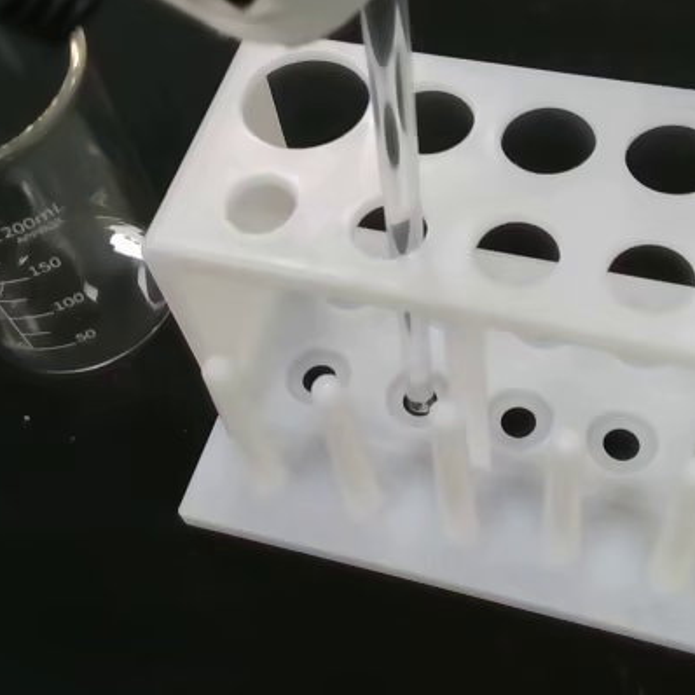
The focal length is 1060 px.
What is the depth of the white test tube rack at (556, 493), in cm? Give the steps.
True span ≈ 13.1 cm
Edge pixels: (538, 609), (608, 81)
Span in the image = √((608 − 538)² + (609 − 81)²) = 533 px
Distance = focal length × true span ÷ span in the image = 1060 × 13.1 ÷ 533 = 26.1 cm
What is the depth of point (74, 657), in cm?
27.4
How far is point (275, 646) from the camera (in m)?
0.27
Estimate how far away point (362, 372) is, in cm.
30.7
